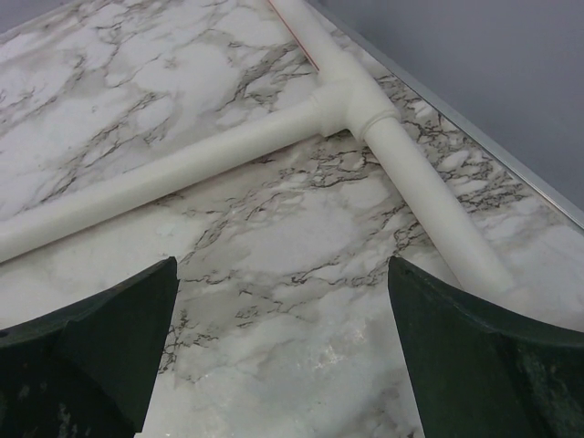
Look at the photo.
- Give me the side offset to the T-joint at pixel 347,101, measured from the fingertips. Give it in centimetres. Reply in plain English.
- The lateral move that lines the hand up with the T-joint at pixel 347,101 is 4.3 cm right.
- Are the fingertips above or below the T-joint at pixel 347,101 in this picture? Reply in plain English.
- The fingertips appear below the T-joint at pixel 347,101 in the picture.
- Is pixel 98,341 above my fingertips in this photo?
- No.
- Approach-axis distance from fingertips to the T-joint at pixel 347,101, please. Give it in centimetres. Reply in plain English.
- Looking down the gripper's axis, the fingertips are behind the T-joint at pixel 347,101 by 14.1 cm.
